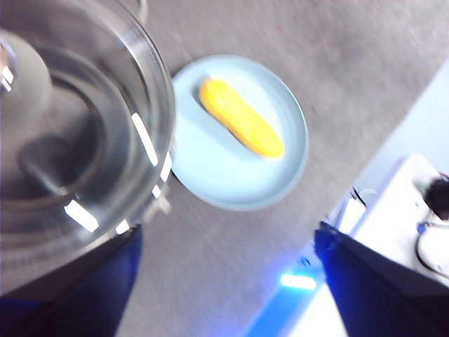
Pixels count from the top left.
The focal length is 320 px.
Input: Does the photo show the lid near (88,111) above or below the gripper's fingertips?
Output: Above
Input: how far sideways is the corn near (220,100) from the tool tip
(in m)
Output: Left by 0.011 m
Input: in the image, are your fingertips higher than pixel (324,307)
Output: Yes
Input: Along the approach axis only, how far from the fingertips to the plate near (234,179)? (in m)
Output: ~0.260 m
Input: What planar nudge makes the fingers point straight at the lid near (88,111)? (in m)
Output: Left by 0.151 m and up by 0.009 m
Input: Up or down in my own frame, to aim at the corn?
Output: Up
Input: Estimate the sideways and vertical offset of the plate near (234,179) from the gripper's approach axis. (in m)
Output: Right by 0.006 m and down by 0.082 m
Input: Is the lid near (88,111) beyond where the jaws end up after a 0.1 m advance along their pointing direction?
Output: Yes
